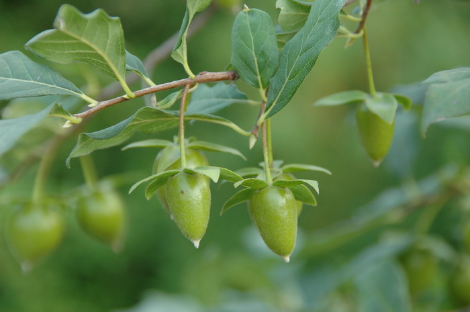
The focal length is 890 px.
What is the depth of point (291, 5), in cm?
29.2
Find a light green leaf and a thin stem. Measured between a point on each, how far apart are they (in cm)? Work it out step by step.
Light green leaf: at (140, 125), depth: about 28.1 cm
Thin stem: at (162, 88), depth: about 27.2 cm
Gap across the image: about 1.3 cm
Depth gap = 28.1 - 27.2 = 0.9 cm
Total distance = sqrt(gap across the image^2 + depth gap^2) = sqrt(1.3^2 + 0.9^2) = 1.6 cm
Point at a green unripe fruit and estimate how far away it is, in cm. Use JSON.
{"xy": [189, 204], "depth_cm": 26.6}
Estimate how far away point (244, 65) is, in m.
0.289
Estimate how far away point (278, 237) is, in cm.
27.2
